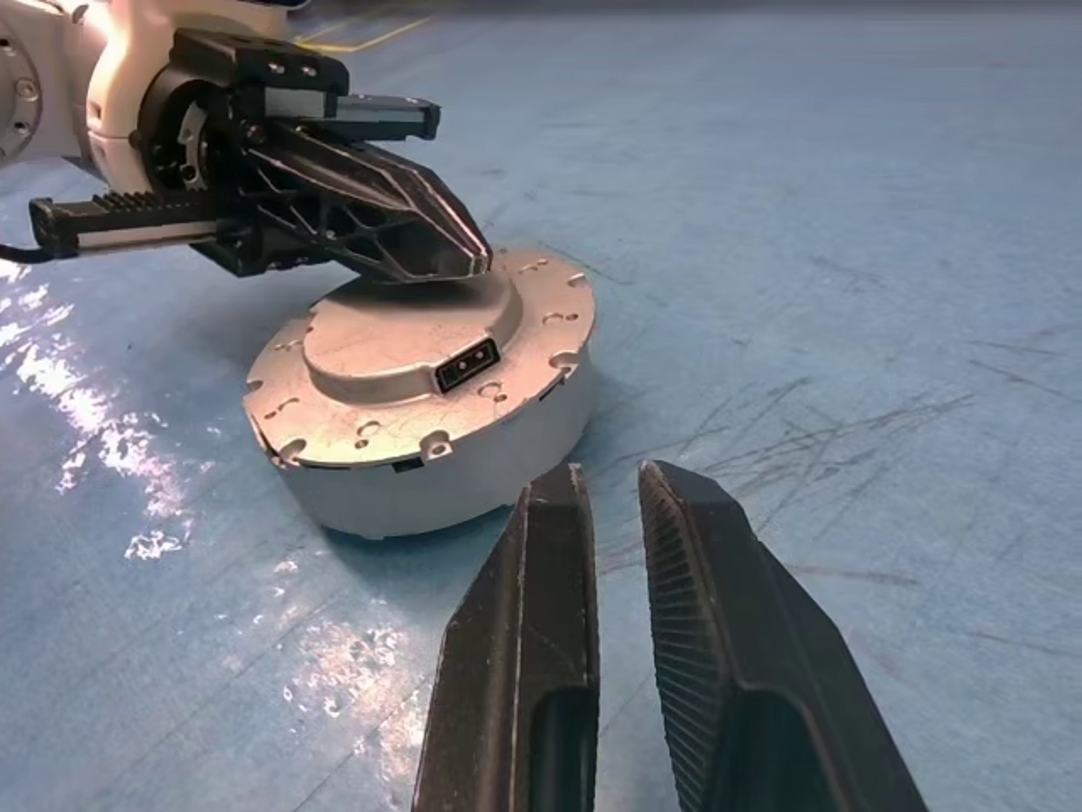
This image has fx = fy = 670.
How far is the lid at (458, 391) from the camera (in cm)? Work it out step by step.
True size ≈ 8.5 cm
Endpoints: (255, 434), (589, 364)
Size in the image = sqrt((589 - 255)^2 + (434 - 364)^2) = 341 px
Distance = focal length * true size / size in the image = 670 * 8.5 / 341 = 16.7 cm
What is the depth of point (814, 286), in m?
0.221
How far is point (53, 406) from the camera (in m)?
0.259
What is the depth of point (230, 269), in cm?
19.7
